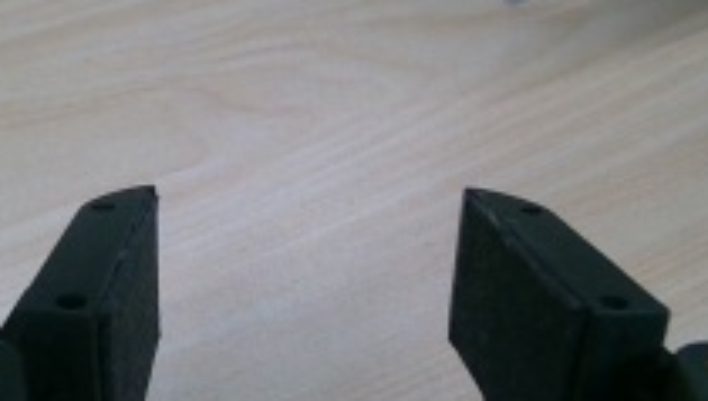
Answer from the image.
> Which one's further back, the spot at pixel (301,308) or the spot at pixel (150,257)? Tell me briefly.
The spot at pixel (301,308).
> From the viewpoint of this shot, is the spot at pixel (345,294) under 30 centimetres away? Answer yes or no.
Yes.
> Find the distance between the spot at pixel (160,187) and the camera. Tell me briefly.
Approximately 18.0 centimetres.
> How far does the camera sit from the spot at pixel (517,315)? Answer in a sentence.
It's about 9.5 centimetres away.
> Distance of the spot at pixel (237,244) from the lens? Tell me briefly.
Roughly 17.5 centimetres from the viewpoint.
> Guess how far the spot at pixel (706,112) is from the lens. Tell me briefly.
Somewhere near 22.1 centimetres.
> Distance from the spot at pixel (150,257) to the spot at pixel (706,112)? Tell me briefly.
approx 17.3 centimetres
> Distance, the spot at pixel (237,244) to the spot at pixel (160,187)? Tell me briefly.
Around 2.5 centimetres, point to point.
